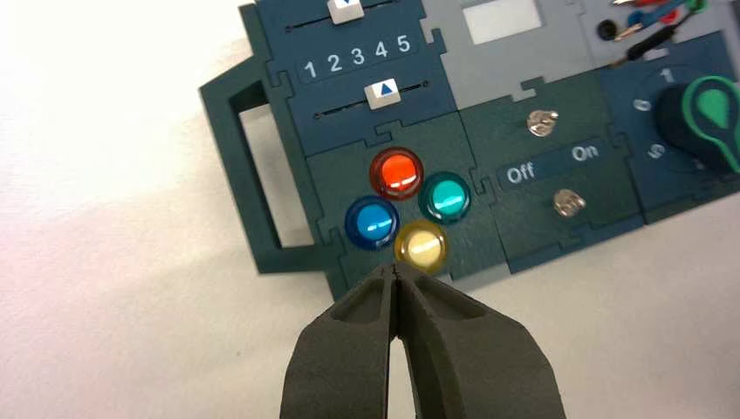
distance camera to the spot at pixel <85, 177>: 29.8 cm
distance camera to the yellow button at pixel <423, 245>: 22.0 cm
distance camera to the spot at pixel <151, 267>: 29.9 cm
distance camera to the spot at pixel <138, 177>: 30.2 cm
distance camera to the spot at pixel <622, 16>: 23.9 cm
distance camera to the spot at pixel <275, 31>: 21.8 cm
